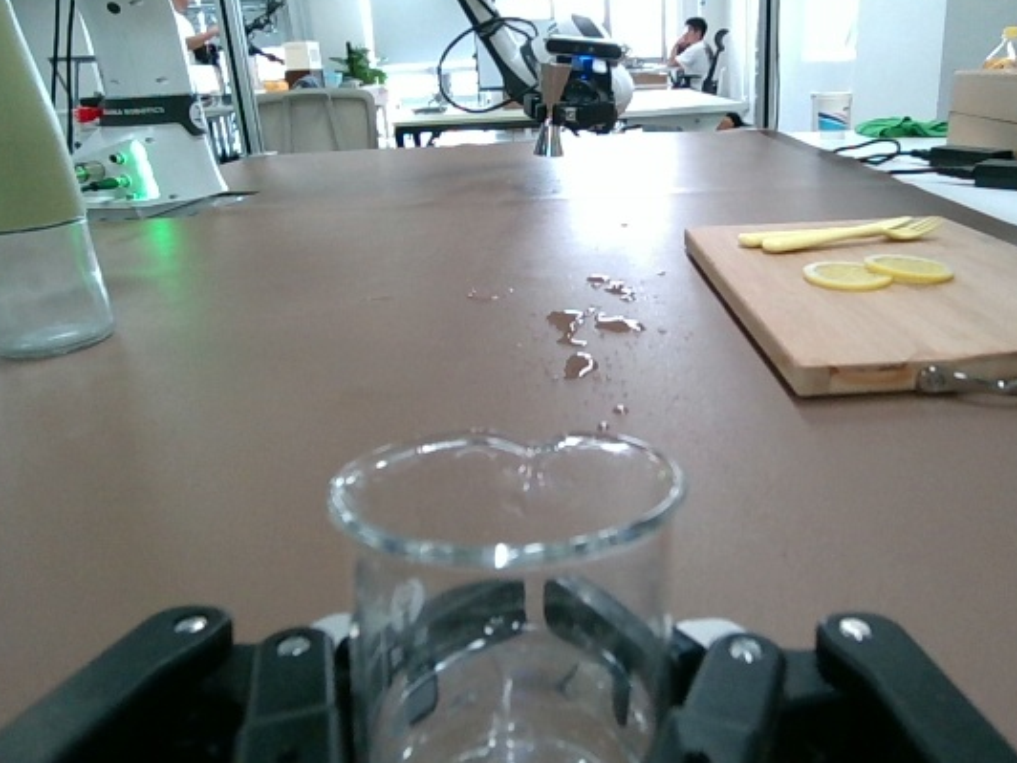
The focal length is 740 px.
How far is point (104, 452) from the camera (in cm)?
34.7
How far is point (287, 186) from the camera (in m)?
1.166
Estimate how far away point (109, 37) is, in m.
0.928
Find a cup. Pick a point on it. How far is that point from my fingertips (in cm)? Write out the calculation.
Where the fingertips would meet: pixel (542, 580), depth ≈ 16.4 cm
Cup: pixel (513, 628), depth ≈ 11.0 cm
Ahead = object depth - fingertip depth = 11.0 - 16.4 = -5.4 cm
Right of the fingertips ≈ -0.1 cm
Down from the fingertips ≈ -1.2 cm
Total distance = √(ahead² + right² + down²) = √((-5.4)² + (-0.1)² + (-1.2)²) = 5.5 cm
